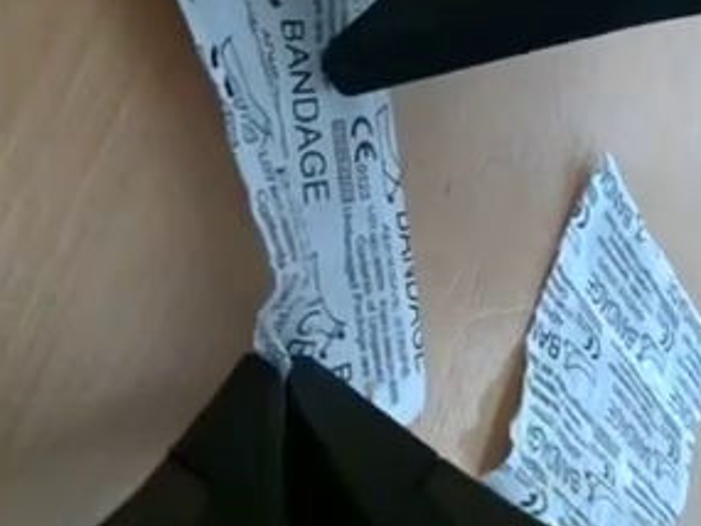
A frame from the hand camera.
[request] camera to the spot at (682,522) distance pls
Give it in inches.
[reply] The distance from the camera to the spot at (682,522) is 9.1 in.
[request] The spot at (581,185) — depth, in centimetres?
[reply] The spot at (581,185) is at a depth of 19.0 cm.
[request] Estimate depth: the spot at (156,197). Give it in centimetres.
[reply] The spot at (156,197) appears at a camera distance of 10.2 cm.
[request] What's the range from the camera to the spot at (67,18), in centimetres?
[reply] In this image, the depth of the spot at (67,18) is roughly 9.2 cm.
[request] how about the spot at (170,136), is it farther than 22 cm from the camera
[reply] Nope.
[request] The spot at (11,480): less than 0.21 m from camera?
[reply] Yep.
